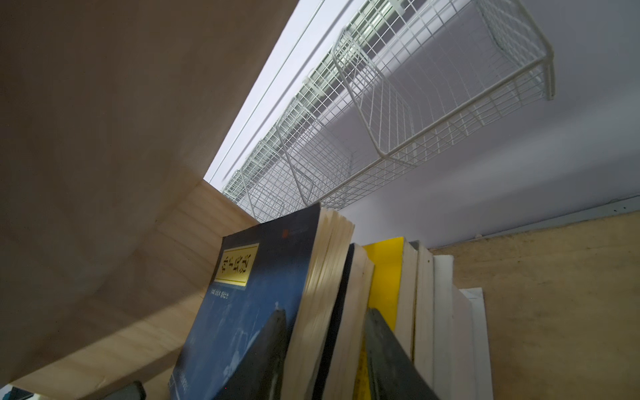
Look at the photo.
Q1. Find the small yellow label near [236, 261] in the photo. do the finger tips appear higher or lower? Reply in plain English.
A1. The finger tips are lower in the photo.

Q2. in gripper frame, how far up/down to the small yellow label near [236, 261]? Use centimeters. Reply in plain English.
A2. The gripper's vertical error to the small yellow label near [236, 261], expressed in its own frame, is 5.5 cm down.

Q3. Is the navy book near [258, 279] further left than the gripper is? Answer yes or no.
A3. Yes

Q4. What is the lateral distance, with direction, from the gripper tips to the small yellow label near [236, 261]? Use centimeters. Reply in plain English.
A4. Compared with the fingertips, the small yellow label near [236, 261] sits off to the side by 7.5 cm to the left.

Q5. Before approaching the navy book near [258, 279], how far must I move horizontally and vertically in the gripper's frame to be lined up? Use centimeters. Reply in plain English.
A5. To center the navy book near [258, 279] on the tool axis, the gripper moves 4.0 cm to the left and 2.6 cm down.

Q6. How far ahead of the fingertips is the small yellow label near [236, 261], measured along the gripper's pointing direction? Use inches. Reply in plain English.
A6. The approach-axis offset between the TCP and the small yellow label near [236, 261] is 3.7 in.

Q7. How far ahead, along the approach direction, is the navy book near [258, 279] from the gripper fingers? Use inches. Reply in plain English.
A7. Along the gripper's pointing direction, the navy book near [258, 279] lies ahead of the fingertips by 1.8 in.

